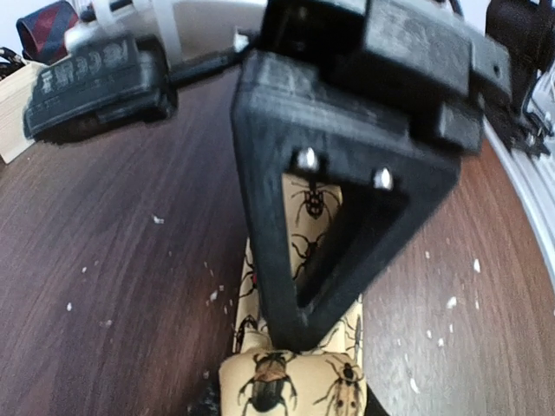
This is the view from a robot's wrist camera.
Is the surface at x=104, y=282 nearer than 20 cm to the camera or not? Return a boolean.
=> True
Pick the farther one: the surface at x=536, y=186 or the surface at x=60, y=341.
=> The surface at x=536, y=186.
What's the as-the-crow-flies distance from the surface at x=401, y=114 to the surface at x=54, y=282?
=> About 17.1 cm.
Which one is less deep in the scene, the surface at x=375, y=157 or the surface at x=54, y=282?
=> The surface at x=375, y=157.
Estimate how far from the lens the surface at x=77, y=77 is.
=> About 6.4 cm.
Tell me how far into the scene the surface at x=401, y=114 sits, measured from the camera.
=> About 6.7 cm.
